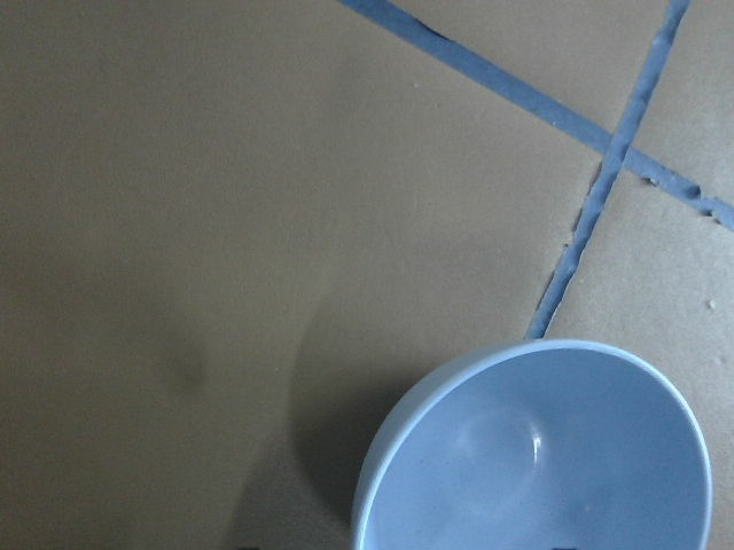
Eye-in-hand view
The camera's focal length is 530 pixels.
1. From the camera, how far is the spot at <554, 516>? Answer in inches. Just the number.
8.8
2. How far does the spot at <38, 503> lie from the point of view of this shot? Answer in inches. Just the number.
7.6
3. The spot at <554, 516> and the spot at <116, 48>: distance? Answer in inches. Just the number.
9.8
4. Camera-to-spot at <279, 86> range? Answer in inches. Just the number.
8.0
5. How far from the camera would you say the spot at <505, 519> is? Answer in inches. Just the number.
8.8
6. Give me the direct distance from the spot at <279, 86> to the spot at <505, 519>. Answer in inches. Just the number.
7.8
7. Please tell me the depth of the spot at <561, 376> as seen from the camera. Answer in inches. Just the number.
7.9
